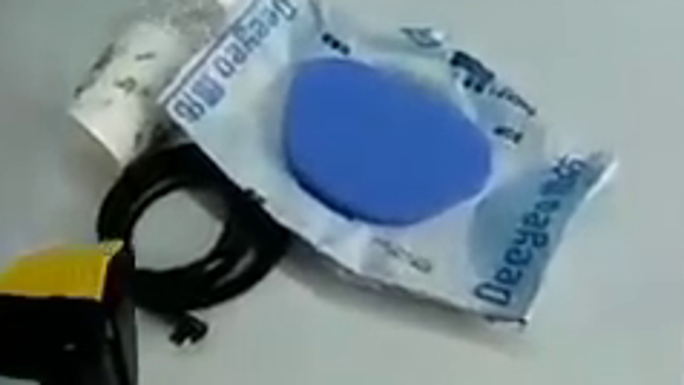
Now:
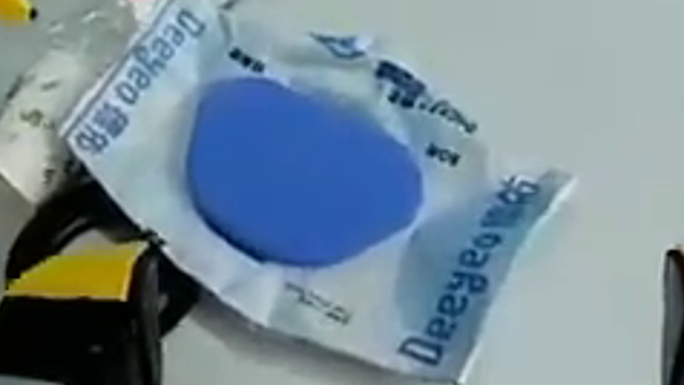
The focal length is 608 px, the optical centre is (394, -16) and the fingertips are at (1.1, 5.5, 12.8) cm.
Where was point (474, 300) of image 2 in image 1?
[537, 253]
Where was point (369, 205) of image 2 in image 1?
[445, 174]
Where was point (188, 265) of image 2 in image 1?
[286, 220]
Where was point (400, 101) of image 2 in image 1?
[473, 87]
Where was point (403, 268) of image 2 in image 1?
[475, 227]
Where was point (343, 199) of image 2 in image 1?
[423, 168]
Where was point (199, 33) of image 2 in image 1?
[292, 16]
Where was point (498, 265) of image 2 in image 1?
[557, 226]
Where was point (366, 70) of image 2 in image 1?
[442, 58]
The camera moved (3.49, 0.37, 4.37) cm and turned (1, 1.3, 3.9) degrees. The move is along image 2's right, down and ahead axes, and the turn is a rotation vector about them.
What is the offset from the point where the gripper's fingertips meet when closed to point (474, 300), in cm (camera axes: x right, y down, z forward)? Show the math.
Match in image 1: (537, 253)
Lens distortion: too large to triangulate
Depth by eye ≈ 18.7 cm
Right of the camera ≈ 2.8 cm
Down from the camera ≈ 10.9 cm
From the fingertips = (right, down, depth) - fingertips = (2.8, 10.9, 18.7) - (1.1, 5.5, 12.8) = (1.7, 5.4, 5.9) cm
Between the fingers? no
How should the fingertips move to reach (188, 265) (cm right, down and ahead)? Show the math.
Match in image 1: (286, 220)
Lens distortion: too large to triangulate
Depth by eye ≈ 21.0 cm
Right of the camera ≈ -8.1 cm
Down from the camera ≈ 11.1 cm
From the fingertips = (right, down, depth) - fingertips = (-8.1, 11.1, 21.0) - (1.1, 5.5, 12.8) = (-9.2, 5.6, 8.2) cm
Between the fingers? no
